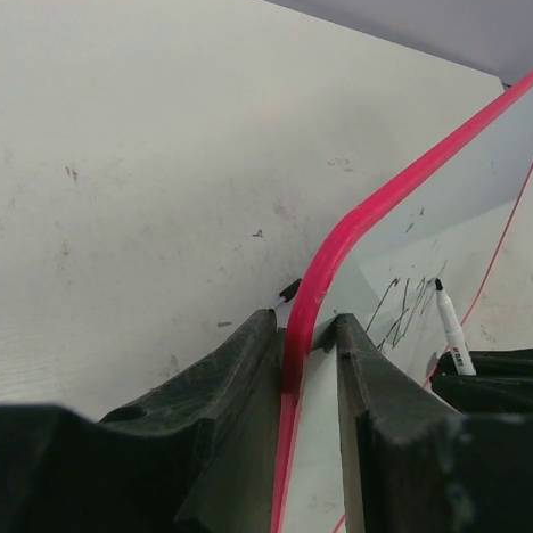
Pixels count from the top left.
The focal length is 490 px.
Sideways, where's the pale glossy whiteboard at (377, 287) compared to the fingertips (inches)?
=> Right: 0.9 in
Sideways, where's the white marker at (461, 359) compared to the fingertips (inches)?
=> Right: 3.5 in
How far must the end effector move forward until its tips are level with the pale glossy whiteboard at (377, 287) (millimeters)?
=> 20 mm
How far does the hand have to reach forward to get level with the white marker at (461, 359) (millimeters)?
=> 65 mm
